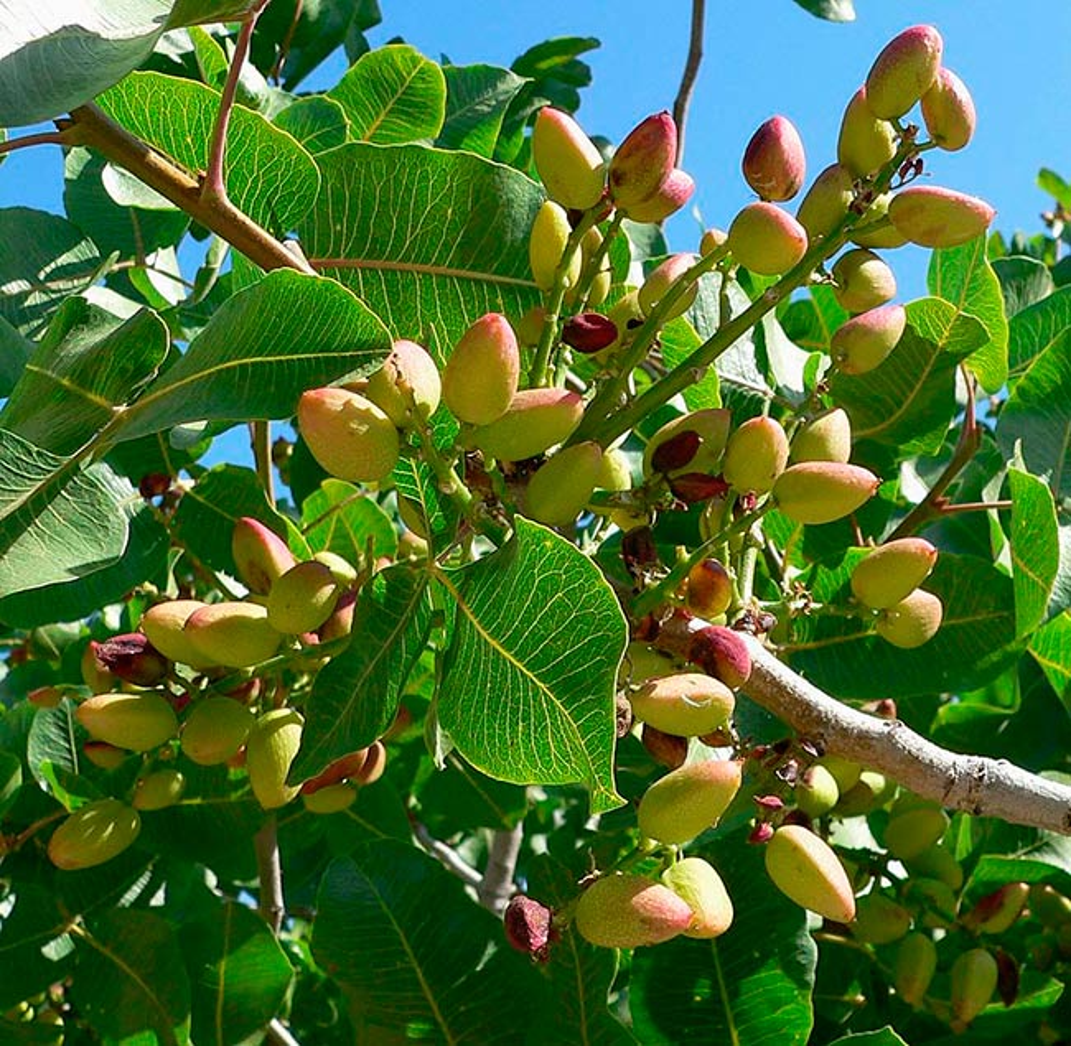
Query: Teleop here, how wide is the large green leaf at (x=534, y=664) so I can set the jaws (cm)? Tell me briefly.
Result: Around 3.7 centimetres, I'd say.
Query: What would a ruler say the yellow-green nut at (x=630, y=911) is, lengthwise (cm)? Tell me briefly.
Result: About 2.4 centimetres, I think.
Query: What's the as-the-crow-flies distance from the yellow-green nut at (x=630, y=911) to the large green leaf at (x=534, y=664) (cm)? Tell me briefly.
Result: Close to 5.7 centimetres.
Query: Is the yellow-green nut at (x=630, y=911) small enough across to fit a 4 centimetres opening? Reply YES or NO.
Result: YES.
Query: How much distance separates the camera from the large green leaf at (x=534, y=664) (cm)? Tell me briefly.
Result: Roughly 40.7 centimetres from the viewpoint.
